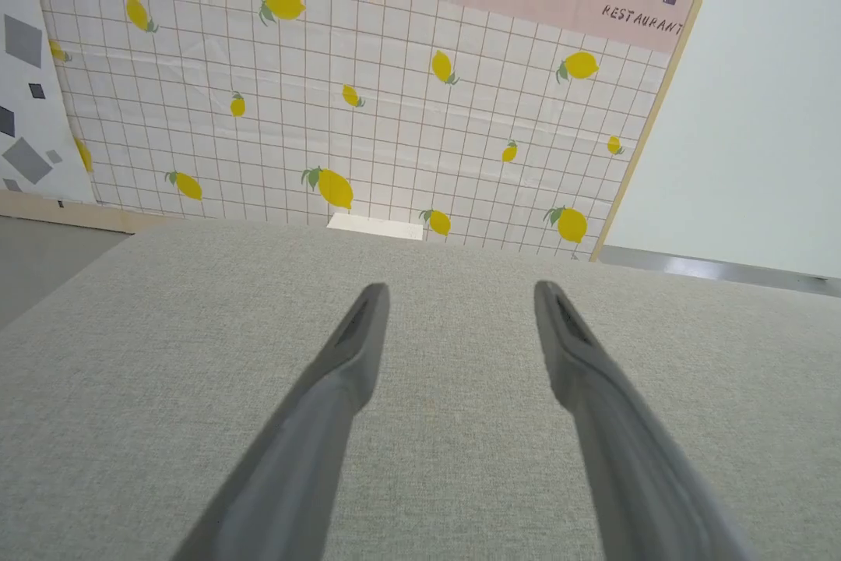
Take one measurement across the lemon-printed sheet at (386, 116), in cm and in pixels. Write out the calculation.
Physical size ~ 126.0 cm
Endpoints: (61, 82), (637, 143)
Size in the image = sqrt((637 - 61)**2 + (143 - 82)**2) = 579 px
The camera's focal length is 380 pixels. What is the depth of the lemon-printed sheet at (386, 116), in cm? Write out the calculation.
Depth = focal length * physical size / size in the image = 380 * 126.0 / 579 = 82.7 cm
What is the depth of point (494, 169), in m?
0.886
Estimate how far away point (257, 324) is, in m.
0.278
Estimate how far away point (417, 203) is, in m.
0.926
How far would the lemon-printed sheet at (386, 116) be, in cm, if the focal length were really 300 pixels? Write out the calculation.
Depth = focal length * physical size / size in the image = 300 * 126.0 / 579 = 65.3 cm
